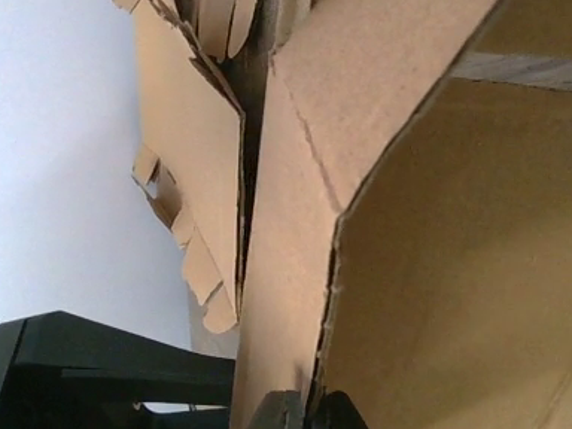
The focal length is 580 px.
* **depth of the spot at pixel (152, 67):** 60.9 centimetres
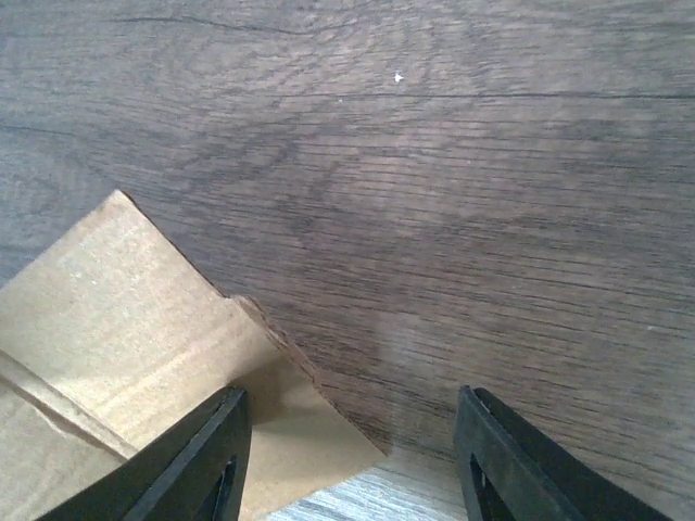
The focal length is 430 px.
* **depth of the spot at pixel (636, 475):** 8.7 centimetres
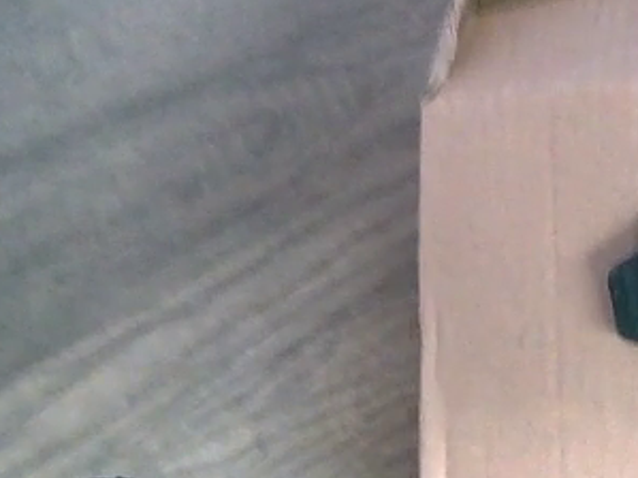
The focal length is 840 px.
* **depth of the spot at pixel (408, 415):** 27.2 centimetres
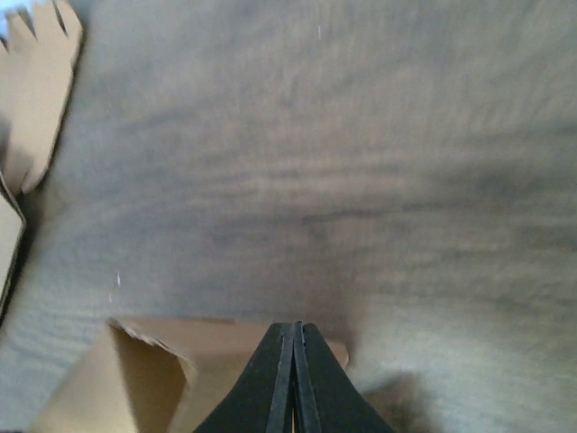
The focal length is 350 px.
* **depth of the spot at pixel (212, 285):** 23.3 centimetres
